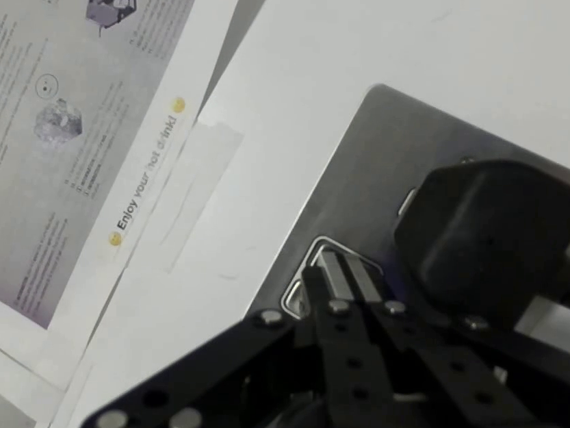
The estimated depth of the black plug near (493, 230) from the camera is 14.3 cm.
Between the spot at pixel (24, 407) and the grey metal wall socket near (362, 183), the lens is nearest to the grey metal wall socket near (362, 183).
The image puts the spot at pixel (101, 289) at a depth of 19.8 cm.
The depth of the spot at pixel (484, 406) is 8.5 cm.
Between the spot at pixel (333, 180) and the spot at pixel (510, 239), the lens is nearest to the spot at pixel (510, 239).
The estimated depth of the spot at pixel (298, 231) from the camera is 18.2 cm.
